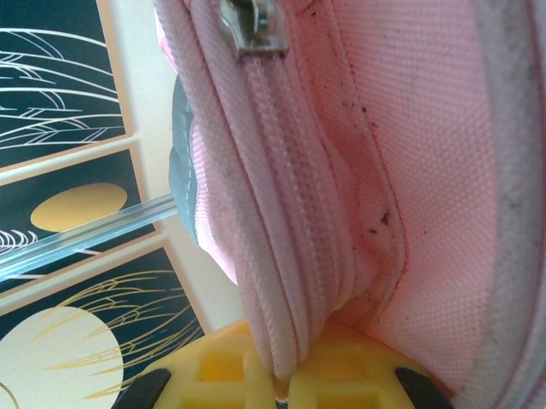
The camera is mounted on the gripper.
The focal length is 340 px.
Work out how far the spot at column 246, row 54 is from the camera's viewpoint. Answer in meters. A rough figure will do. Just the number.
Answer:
0.06
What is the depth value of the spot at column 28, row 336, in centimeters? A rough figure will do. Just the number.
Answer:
66
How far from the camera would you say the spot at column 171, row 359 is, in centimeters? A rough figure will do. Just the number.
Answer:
7
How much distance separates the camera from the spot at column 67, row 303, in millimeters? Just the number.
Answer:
696
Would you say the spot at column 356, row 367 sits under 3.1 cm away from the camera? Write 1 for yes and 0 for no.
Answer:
0
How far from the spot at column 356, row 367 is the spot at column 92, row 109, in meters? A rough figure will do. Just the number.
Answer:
0.54
